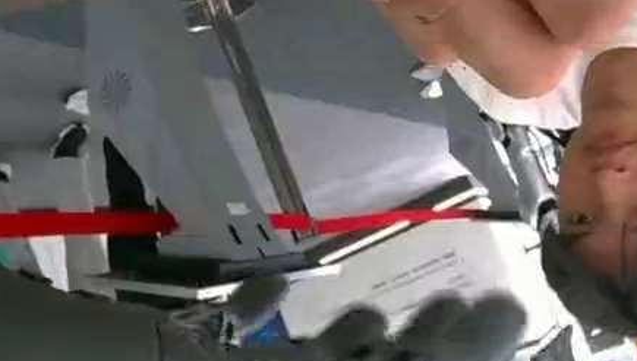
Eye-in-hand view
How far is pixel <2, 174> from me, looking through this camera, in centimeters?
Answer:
282.1 centimeters.
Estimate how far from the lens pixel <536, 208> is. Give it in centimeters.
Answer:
176.7 centimeters.
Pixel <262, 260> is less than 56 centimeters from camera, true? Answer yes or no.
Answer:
No.
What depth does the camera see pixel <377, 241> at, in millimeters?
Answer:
7693 millimeters.
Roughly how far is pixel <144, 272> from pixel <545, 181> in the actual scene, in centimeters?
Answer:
112.6 centimeters.
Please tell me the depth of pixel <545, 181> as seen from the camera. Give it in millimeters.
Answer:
1775 millimeters.
